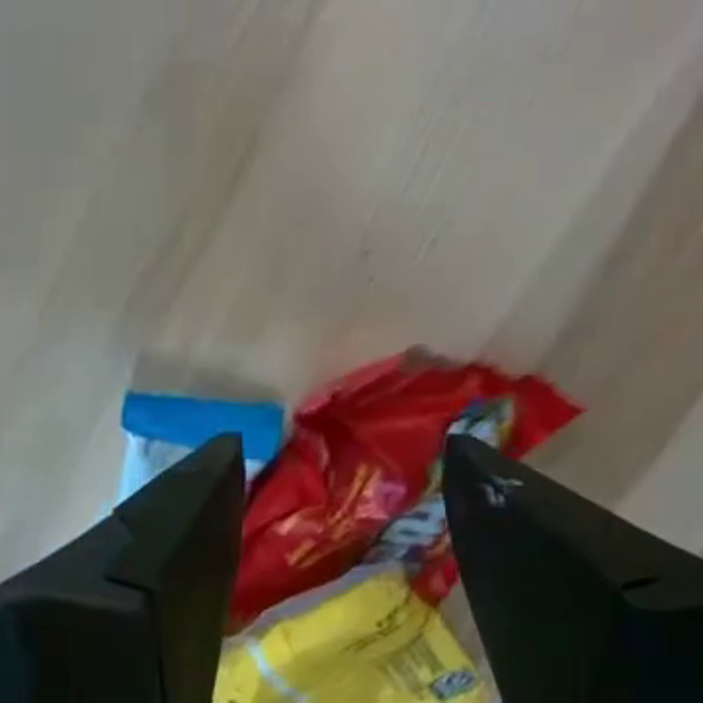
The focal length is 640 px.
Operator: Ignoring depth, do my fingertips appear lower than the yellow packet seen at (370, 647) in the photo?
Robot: No.
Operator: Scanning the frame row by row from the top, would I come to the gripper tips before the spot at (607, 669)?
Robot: Yes.
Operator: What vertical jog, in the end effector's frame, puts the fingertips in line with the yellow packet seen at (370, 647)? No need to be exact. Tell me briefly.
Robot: It's 7 cm down in the gripper's frame.
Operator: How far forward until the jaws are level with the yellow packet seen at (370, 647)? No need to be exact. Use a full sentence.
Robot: In the pointing direction, the distance still to close between the jaws and the yellow packet seen at (370, 647) is 3 cm.
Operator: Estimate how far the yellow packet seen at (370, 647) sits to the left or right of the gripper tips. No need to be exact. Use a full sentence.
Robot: The arm's lateral step to align the jaws with the yellow packet seen at (370, 647) is 1 cm right.
